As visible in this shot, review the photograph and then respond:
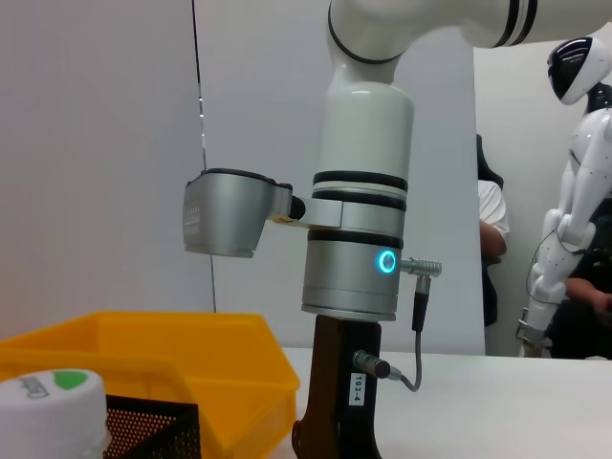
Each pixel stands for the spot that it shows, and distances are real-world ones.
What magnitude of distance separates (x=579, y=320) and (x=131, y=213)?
1642mm

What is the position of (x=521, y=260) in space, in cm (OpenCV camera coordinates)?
(93.7, 12.2, 247.9)

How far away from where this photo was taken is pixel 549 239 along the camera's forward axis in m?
1.904

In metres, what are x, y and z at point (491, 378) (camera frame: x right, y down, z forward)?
(0.225, 0.172, 0.690)

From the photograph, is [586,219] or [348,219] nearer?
[348,219]

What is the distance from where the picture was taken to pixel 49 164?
0.620 m

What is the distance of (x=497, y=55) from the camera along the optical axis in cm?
245.4

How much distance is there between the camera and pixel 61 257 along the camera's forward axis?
63.1cm

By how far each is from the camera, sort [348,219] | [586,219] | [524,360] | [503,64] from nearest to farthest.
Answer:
[348,219]
[524,360]
[586,219]
[503,64]

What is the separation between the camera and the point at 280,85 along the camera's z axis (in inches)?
33.96

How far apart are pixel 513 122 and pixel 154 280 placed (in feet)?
6.764

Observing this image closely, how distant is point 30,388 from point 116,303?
0.570m

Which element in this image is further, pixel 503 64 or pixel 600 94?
pixel 503 64

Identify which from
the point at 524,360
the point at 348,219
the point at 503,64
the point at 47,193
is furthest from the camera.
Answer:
the point at 503,64

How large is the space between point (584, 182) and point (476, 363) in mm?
1239

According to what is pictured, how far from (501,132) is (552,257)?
791 mm

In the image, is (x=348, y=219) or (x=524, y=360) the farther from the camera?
(x=524, y=360)

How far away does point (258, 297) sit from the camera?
90.0cm

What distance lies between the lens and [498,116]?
8.108 feet

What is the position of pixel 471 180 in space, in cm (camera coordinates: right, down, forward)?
(23.3, -7.0, 79.4)

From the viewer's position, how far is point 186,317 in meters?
0.548

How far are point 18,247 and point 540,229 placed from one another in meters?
2.265

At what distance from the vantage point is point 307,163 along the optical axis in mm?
860
